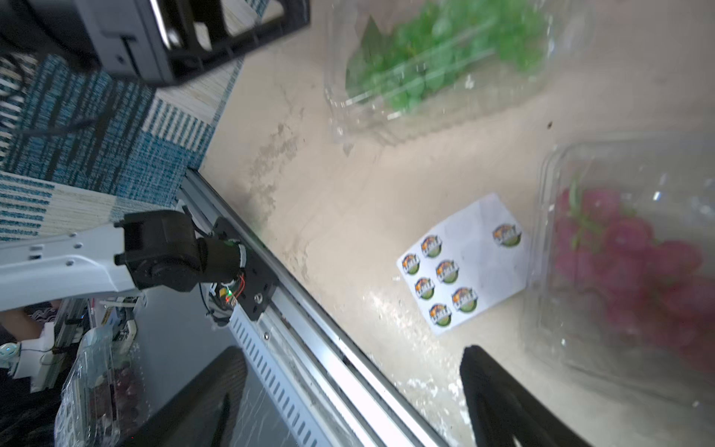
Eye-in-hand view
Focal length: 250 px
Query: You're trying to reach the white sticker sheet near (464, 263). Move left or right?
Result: right
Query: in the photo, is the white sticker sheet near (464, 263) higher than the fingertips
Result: yes
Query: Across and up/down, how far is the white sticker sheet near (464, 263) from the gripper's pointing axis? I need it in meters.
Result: 0.101 right, 0.047 down
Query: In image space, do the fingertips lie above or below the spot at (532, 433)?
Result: above
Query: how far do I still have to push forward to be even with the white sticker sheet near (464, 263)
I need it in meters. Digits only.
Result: 0.129
